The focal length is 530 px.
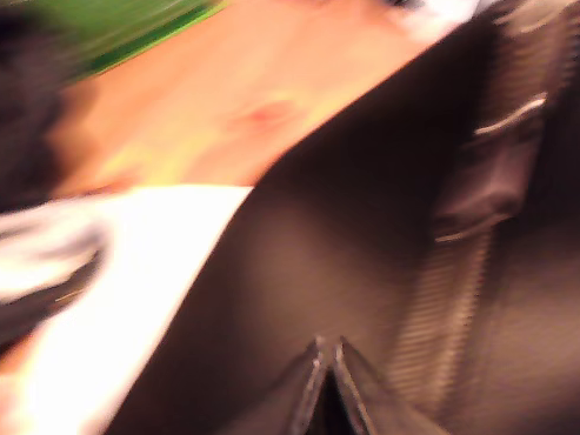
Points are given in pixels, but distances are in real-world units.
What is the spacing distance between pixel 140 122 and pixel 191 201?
80mm

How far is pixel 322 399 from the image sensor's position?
0.369 feet

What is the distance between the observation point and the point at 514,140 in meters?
0.113

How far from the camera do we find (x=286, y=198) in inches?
7.06

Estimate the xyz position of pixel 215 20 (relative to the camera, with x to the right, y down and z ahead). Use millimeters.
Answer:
(-58, -154, 426)

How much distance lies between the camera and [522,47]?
0.107m

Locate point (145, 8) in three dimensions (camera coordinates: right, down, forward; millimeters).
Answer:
(-99, -144, 379)

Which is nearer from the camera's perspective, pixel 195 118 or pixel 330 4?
pixel 195 118

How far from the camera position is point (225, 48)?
40.5 centimetres

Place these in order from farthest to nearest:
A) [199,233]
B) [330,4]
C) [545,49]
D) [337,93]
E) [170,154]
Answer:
[330,4]
[337,93]
[170,154]
[199,233]
[545,49]

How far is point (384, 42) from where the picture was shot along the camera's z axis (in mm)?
406

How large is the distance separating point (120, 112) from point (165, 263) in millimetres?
131

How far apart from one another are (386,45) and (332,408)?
13.47 inches

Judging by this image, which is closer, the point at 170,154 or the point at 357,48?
the point at 170,154

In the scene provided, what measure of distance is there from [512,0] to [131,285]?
0.730 ft

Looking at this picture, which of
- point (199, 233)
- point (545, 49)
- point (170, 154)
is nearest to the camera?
point (545, 49)

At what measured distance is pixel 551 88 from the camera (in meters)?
0.106

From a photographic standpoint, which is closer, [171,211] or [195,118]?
[171,211]

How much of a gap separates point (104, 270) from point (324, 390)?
0.191 m

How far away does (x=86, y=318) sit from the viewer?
0.862 ft

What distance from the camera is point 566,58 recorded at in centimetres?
10.4

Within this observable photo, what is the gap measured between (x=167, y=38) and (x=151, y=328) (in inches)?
9.55

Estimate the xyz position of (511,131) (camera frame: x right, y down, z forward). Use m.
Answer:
(0.047, -0.018, 0.113)
